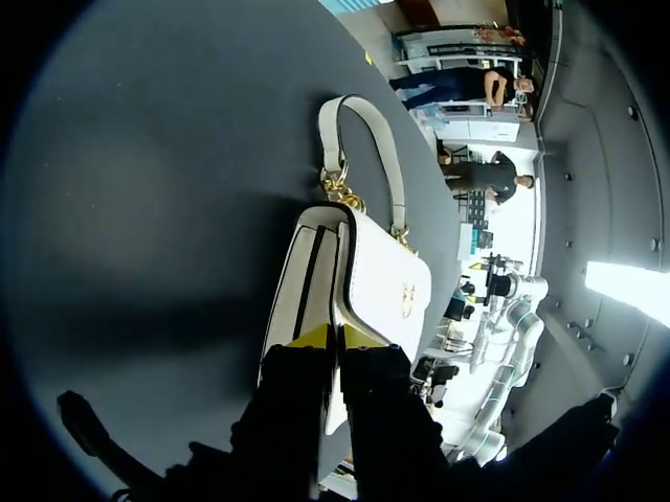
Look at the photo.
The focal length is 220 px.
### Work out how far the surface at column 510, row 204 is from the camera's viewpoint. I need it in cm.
About 412.2 cm.

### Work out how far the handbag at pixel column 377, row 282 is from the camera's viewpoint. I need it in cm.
About 14.2 cm.

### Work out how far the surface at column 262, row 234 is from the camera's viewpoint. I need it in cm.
About 12.3 cm.

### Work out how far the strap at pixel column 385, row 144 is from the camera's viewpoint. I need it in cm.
About 22.2 cm.

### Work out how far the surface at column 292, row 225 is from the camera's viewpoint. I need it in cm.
About 14.1 cm.

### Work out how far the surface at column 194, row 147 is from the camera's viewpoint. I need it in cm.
About 8.1 cm.

